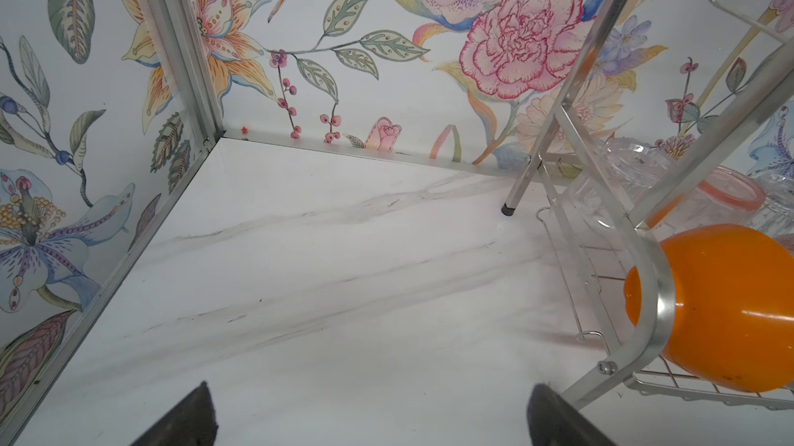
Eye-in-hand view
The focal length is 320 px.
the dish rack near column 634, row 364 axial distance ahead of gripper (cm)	8.6
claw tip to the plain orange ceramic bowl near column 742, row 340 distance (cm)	27.3
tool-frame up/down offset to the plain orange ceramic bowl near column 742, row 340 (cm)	down by 7.2
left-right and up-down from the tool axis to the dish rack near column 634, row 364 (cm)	right by 17.5 / down by 8.5
